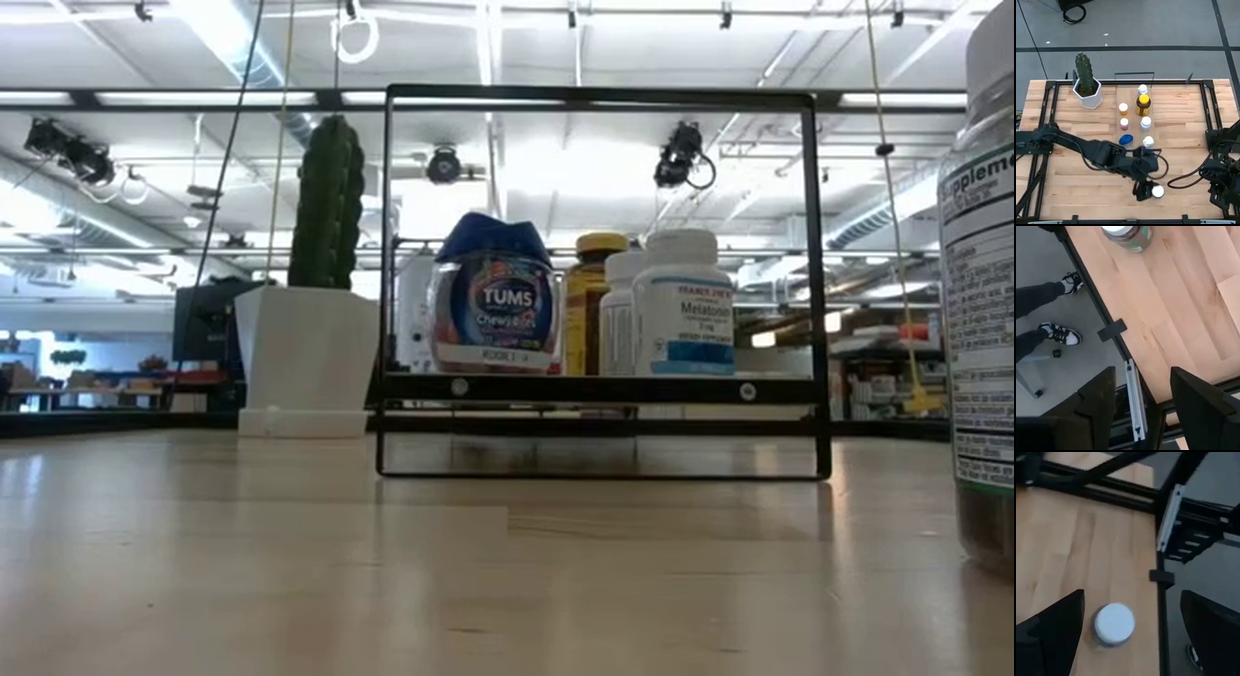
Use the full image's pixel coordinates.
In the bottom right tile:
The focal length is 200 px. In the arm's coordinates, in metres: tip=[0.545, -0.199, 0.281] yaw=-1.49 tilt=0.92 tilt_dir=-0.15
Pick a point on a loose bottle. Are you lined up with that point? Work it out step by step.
Loose bottle: at (1113, 623)
Where the gripper would land if it went straight down: (1078, 657)
Offset right in the picture ~ 0.030 m
Offset up in the picture ~ 0.030 m
Picture right, in the arm's axes = (cos(yaw), sin(yaw)) = (cos(-1.49), sin(-1.49)) = (0.081, -0.997)
Picture up, in the arm's axes = (-sin(yaw), cos(yaw)) = (0.997, 0.081)
Move = offset right * picture right + offset up * picture up = 0.030 * (0.081, -0.997) + 0.030 * (0.997, 0.081) = (0.032, -0.027) m
Target = tip + move = (0.545, -0.199) + (0.032, -0.027) = (0.577, -0.226) m
Length of the move = sqrt(0.032**2 + (-0.027)**2) = 0.042 m
Lined up (within 0.02 m)? 0.042 >= 0.02, so no
